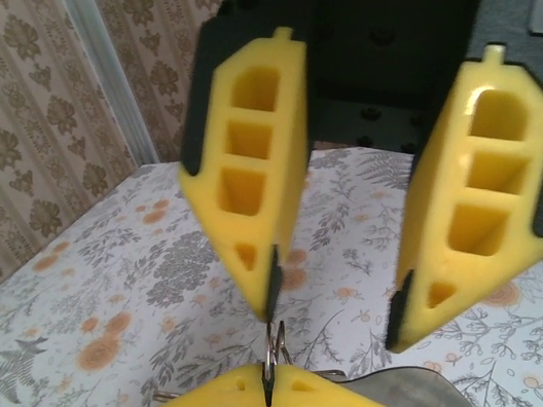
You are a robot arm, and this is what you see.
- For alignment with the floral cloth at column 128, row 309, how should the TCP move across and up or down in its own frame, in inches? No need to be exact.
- 6 inches left and 8 inches down
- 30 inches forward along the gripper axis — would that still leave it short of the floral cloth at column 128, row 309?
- Nope
